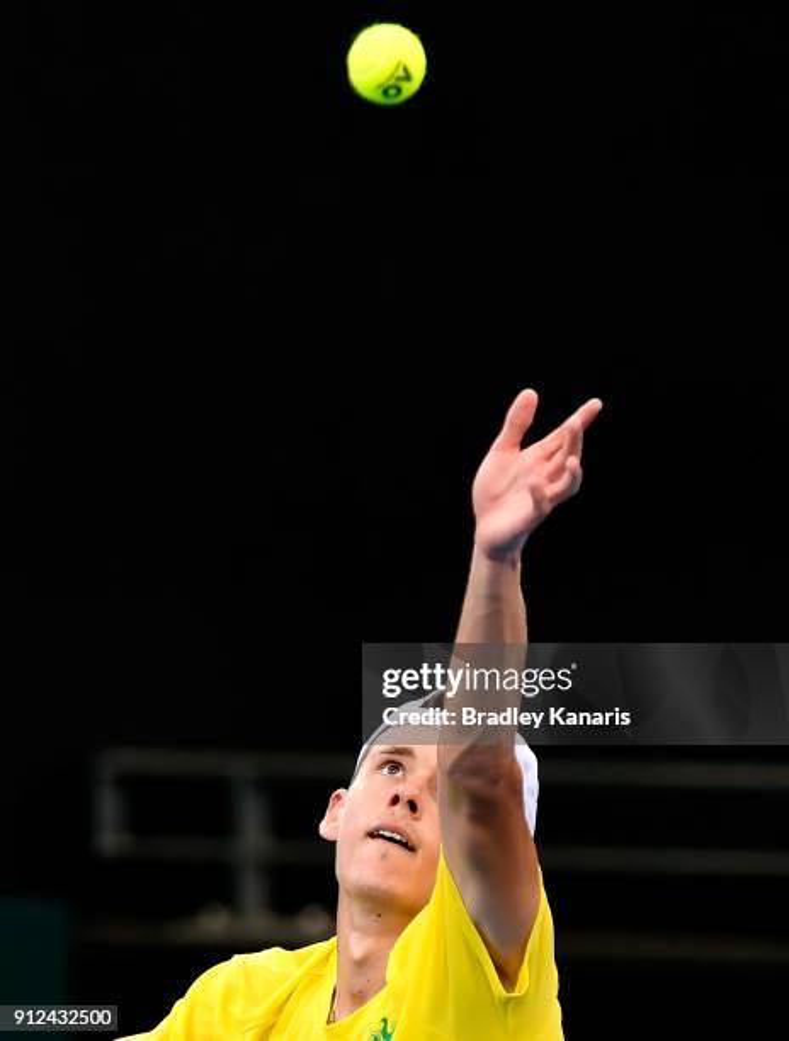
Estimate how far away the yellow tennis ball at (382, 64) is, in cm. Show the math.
Edges: (386, 22), (386, 106)
Physical size ≈ 28.0 cm
Size in the image = 106 − 22 = 84 px
Focal length ≈ 4370 px
Depth = focal length × physical size / size in the image = 4370 × 28.0 / 84 = 1456.7 cm
